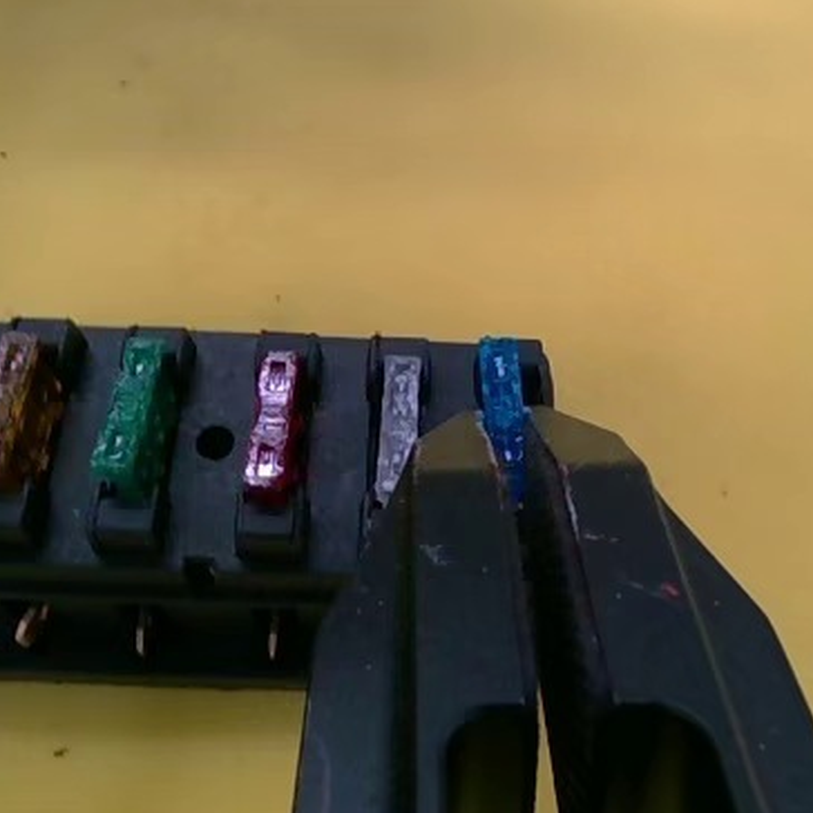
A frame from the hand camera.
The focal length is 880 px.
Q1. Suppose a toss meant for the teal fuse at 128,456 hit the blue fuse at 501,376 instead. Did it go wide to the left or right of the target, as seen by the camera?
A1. right

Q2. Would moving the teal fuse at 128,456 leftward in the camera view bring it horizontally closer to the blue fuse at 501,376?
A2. no

